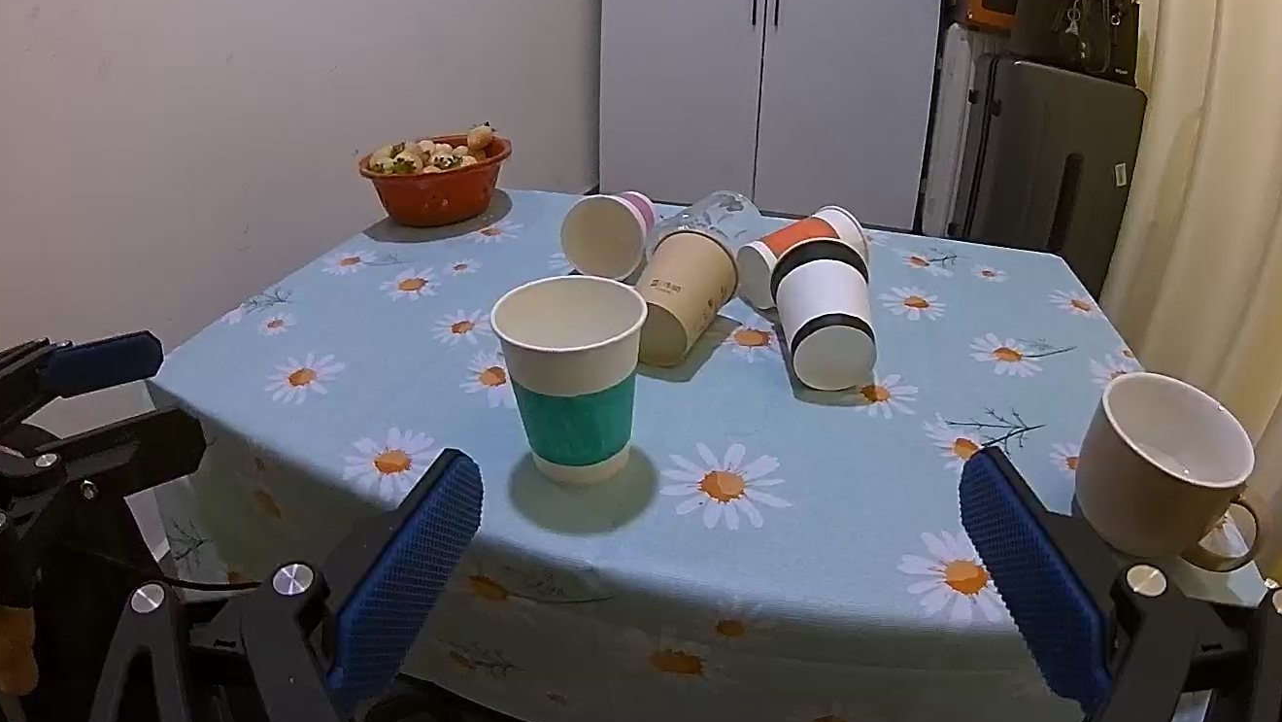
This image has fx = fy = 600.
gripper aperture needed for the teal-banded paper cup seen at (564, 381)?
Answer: Probably around 60 millimetres.
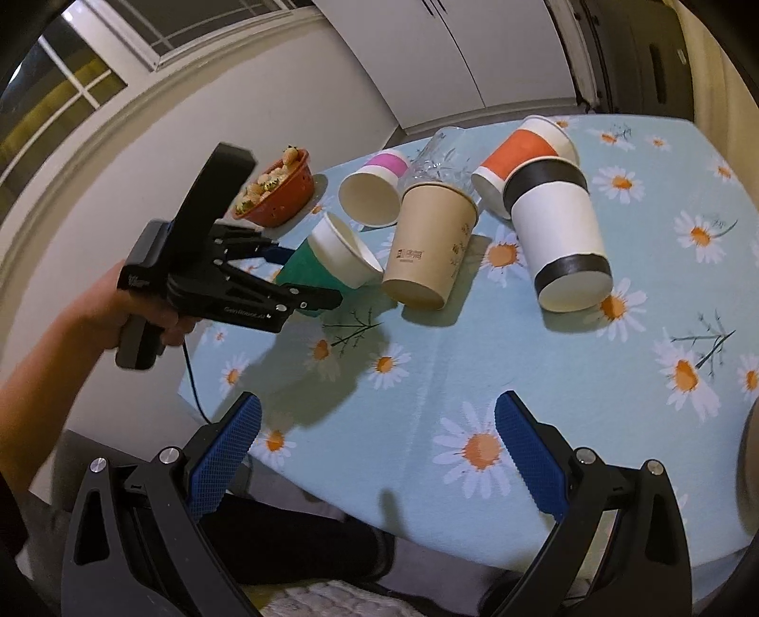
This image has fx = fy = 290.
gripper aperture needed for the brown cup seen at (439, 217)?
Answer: Probably around 54 millimetres.
